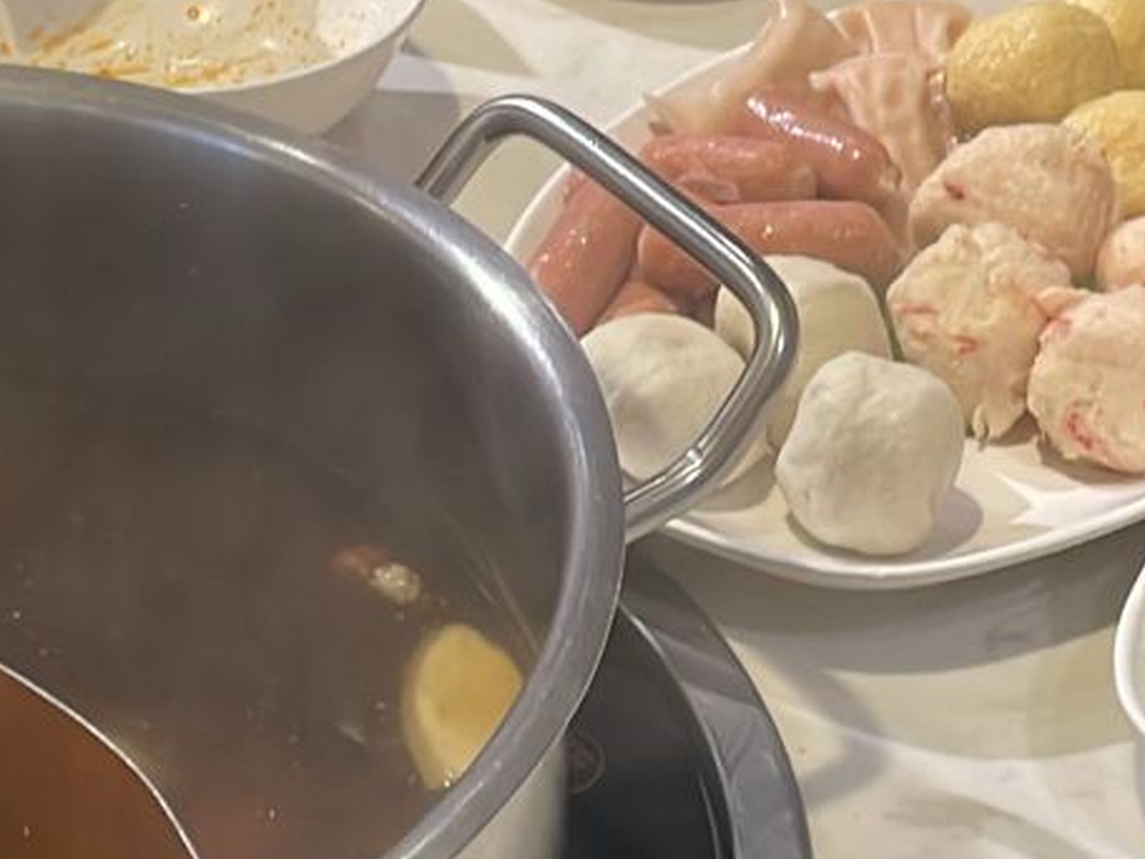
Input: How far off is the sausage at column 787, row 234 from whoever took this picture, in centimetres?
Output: Roughly 108.9 centimetres.
